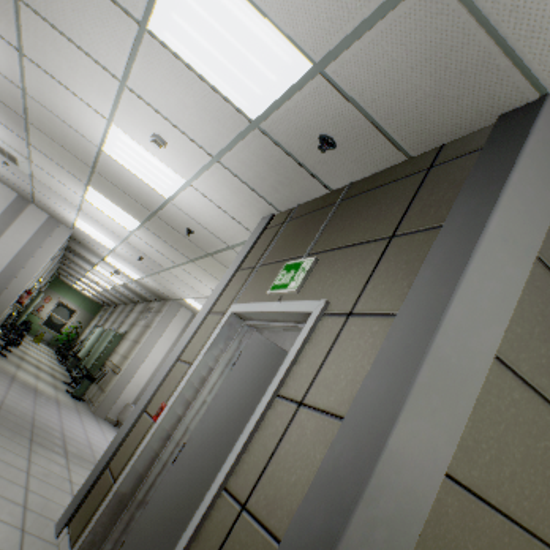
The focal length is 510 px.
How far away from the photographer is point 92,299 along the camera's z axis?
1161 inches

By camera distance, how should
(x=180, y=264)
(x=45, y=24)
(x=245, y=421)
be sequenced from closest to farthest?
(x=245, y=421), (x=45, y=24), (x=180, y=264)

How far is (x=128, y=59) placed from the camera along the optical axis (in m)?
4.05

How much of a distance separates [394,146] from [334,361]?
151 centimetres

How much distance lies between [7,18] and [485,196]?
178 inches

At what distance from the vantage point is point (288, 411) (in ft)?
8.02

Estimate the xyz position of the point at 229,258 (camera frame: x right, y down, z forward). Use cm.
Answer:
(-62, -25, 733)

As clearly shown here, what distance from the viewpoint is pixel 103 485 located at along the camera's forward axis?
4115 millimetres

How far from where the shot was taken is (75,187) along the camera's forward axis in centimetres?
867

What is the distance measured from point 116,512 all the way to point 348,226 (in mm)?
2533

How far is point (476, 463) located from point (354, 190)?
85.8 inches

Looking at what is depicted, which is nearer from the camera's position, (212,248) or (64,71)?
(64,71)

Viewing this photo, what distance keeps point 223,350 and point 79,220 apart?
26.5 ft

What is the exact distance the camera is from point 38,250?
1238 centimetres

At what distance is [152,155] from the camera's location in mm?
5541

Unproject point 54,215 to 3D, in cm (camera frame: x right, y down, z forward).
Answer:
(-508, -141, 1217)

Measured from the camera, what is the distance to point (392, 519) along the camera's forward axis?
170 centimetres

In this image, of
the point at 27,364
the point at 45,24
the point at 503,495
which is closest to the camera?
the point at 503,495

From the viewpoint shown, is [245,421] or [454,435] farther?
[245,421]

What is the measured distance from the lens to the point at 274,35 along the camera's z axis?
2875 millimetres

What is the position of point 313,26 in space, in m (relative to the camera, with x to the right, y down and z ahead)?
(0.21, -1.33, 2.64)

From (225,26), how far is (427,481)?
106 inches
